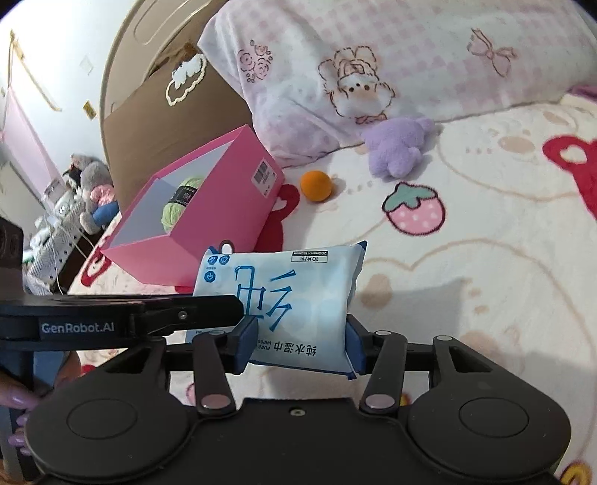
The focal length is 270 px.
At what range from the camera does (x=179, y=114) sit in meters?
0.54

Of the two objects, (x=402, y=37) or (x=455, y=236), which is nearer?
(x=455, y=236)

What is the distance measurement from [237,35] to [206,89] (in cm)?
15.7

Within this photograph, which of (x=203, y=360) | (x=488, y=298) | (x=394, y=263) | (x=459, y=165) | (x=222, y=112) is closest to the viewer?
(x=203, y=360)

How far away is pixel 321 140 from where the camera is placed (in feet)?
1.31

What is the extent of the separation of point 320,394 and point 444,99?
0.39 meters

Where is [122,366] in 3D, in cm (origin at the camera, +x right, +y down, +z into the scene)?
(-5.5, 3.4, 7.0)

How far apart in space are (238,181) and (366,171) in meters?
0.17

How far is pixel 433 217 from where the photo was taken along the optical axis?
0.25 metres

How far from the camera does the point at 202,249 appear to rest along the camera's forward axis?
29.6 centimetres

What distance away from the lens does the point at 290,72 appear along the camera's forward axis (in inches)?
14.70

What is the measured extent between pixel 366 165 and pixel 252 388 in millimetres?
300

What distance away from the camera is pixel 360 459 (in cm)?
3.9

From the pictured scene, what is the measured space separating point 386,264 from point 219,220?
193 mm

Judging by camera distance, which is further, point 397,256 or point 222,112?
point 222,112

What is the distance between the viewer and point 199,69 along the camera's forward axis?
0.46 meters

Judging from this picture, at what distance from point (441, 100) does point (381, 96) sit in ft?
0.28

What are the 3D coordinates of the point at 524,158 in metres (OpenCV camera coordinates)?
(0.254, -0.112, 0.217)

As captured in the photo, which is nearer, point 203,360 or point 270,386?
point 203,360

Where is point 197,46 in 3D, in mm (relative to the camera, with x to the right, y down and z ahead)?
(-210, -450, 435)

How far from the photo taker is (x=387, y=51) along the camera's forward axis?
298 millimetres

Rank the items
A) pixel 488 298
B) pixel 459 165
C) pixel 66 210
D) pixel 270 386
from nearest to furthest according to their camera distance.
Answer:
pixel 488 298, pixel 270 386, pixel 459 165, pixel 66 210

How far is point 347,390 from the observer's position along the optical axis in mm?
187
